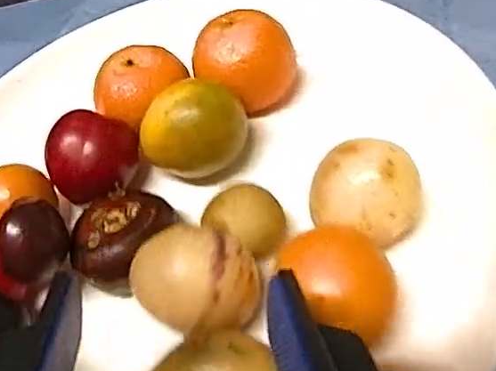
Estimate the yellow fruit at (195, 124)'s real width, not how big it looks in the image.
It measures about 3.9 cm.
